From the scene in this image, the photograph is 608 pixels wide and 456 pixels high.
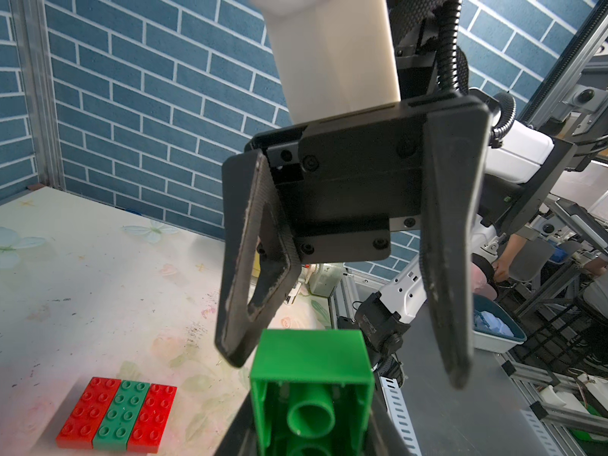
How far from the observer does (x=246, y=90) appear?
567mm

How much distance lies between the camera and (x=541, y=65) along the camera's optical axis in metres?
0.548

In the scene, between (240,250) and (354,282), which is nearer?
(240,250)

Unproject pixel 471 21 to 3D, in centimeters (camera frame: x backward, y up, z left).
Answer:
(-51.2, 37.1, -32.3)

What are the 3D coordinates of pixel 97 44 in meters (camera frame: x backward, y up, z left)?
(-0.525, 0.333, 0.401)

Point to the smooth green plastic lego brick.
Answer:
(307, 367)

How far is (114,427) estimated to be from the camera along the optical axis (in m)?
0.271

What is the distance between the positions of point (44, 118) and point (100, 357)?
1.687 feet

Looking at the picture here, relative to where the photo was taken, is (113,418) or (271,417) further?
(113,418)

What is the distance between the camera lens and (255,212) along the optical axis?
0.108 metres

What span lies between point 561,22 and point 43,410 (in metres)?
1.014

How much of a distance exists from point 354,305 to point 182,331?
392 mm

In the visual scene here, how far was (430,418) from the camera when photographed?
45.3 centimetres

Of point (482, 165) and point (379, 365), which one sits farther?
point (379, 365)

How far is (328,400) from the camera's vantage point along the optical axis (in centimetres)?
6.6

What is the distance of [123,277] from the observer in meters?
0.477

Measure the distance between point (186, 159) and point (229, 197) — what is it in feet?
1.953

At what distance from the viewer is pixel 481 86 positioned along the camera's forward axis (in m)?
0.563
